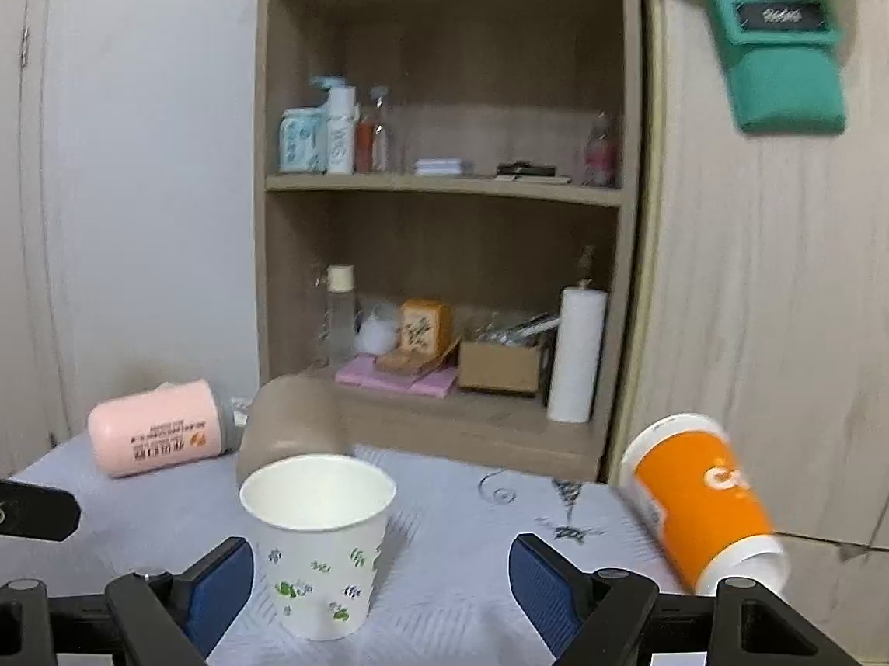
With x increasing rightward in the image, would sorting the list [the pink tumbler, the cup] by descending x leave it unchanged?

no

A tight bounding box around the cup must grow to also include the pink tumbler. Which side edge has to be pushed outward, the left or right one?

left

